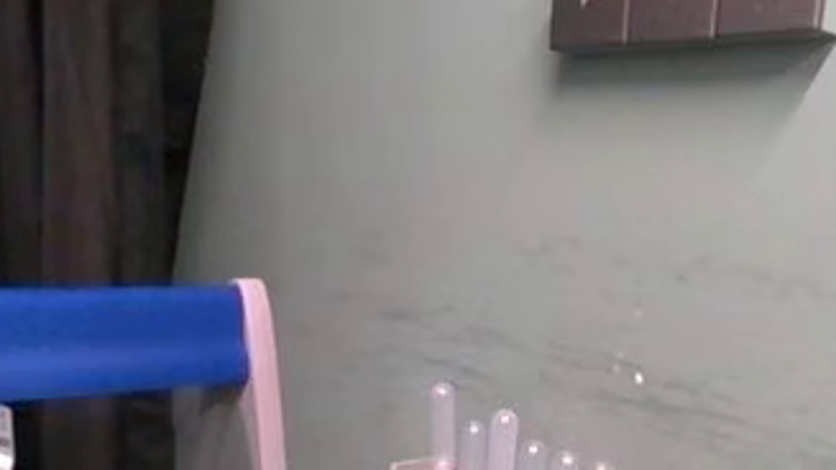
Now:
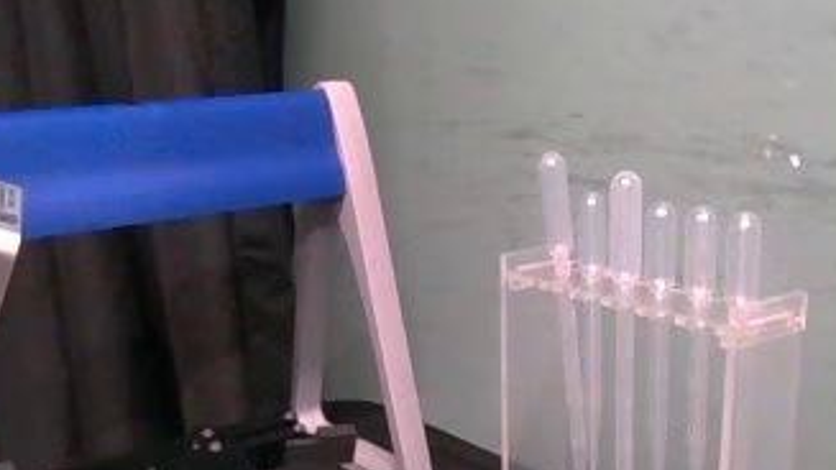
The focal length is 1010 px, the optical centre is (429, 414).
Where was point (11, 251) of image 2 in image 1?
[3, 468]
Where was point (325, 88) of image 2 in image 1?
[240, 284]
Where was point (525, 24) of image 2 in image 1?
[411, 221]
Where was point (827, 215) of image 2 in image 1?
[662, 428]
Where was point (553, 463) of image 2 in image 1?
out of view
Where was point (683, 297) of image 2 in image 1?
out of view
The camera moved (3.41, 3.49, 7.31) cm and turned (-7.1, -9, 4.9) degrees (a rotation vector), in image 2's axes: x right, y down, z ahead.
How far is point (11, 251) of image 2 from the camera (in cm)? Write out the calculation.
In image 1: (3, 468)
Lens distortion: small
Corrected for the turn = (3, 468) rotated by (7.1, 9, -4.9) degrees = (180, 371)
Parallax in x = 180 - 11 = 169 px
Pixels from centre = 180 - 429 = -249 px
Depth = (focal length * move right - pixels from centre * move ahead) / parallax = (1010 * 3.41 - (-249) * 7.31) / 169 = (3444.1 - (-1820.19)) / 169 = 5264.29 / 169 = 31.1 cm
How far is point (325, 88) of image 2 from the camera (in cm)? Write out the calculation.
In image 1: (240, 284)
Lens distortion: small
Corrected for the turn = (240, 284) rotated by (7.1, 9, -4.9) degrees = (383, 168)
Parallax in y = 168 - 88 = 80 px
Pixels from centre = 168 - 414 = -246 px
Depth = (focal length * move down - pixels from centre * move ahead) / parallax = (1010 * 3.49 - (-246) * 7.31) / 80 = (3524.9 - (-1798.26)) / 80 = 5323.16 / 80 = 66.5 cm
